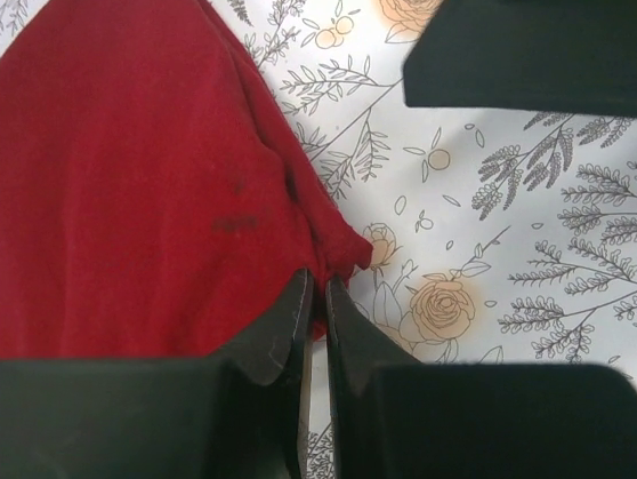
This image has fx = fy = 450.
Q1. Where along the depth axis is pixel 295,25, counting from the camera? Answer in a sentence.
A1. From the lens, pixel 295,25 is about 8 inches away.

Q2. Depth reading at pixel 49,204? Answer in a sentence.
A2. Pixel 49,204 lies at roughly 9 inches from the camera.

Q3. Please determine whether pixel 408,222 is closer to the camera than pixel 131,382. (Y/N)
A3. N.

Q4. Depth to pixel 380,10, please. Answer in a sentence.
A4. Seen from the camera, pixel 380,10 lies at a depth of 8 inches.

